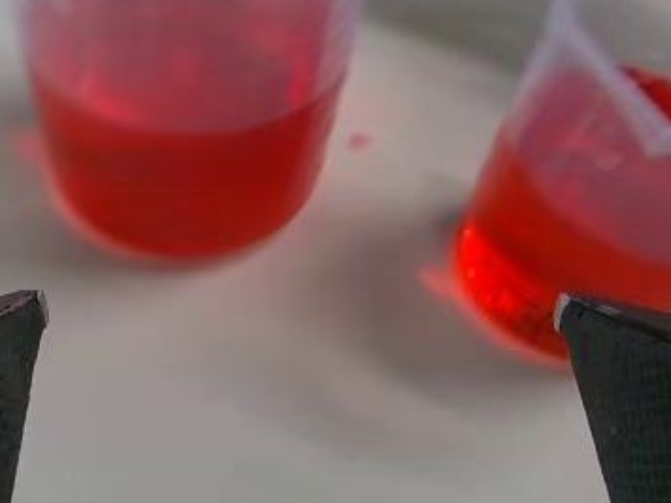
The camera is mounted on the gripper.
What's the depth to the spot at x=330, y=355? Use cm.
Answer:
around 20.1 centimetres
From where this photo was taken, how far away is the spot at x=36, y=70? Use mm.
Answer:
around 175 millimetres
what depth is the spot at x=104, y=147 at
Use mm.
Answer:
around 174 millimetres
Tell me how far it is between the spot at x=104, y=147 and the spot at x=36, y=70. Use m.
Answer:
around 0.026 metres
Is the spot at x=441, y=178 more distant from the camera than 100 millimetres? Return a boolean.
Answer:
true
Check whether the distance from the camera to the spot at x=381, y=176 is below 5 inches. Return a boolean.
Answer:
false
